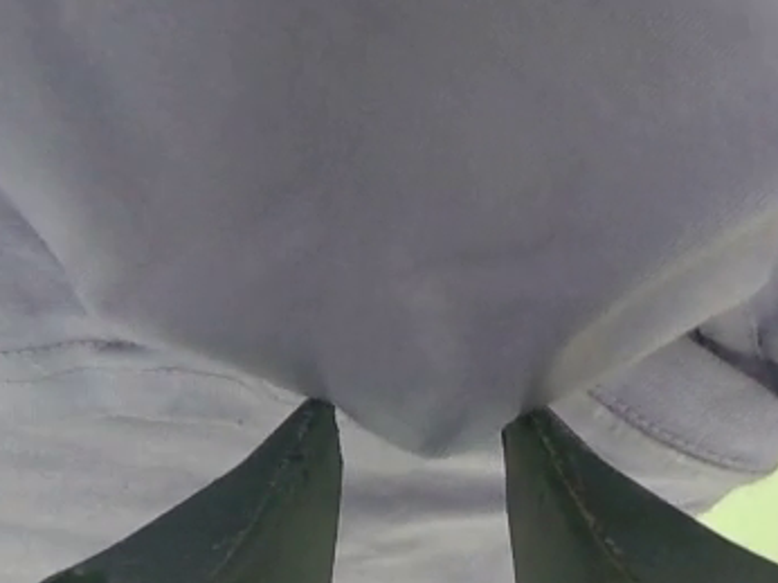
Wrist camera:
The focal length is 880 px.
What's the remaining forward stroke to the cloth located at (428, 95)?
3.7 cm.

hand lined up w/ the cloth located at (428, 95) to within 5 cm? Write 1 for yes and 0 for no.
1

